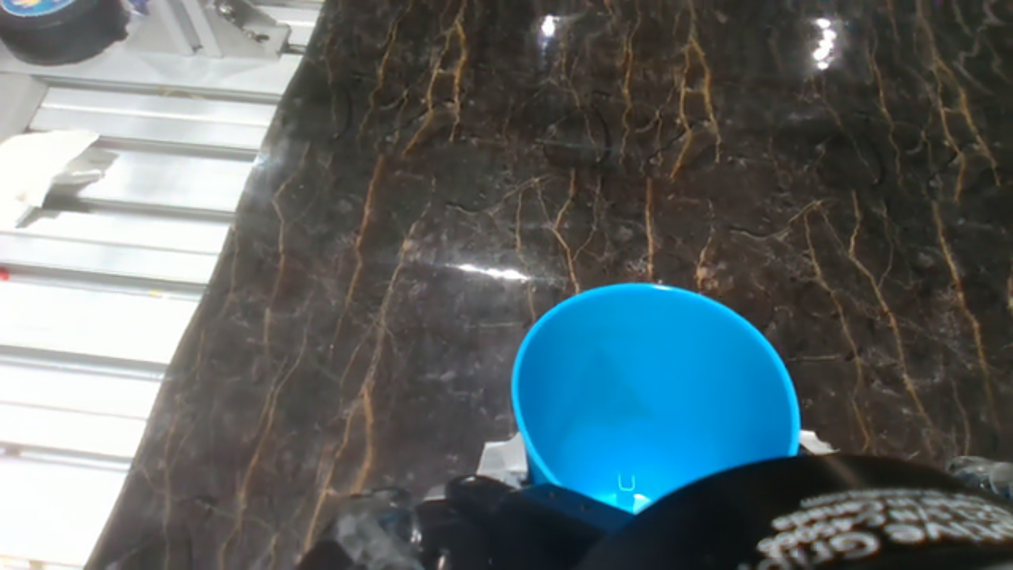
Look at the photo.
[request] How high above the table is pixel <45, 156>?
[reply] approx. 19 mm
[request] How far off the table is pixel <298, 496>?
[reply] approx. 0 mm
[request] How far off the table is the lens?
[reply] approx. 290 mm
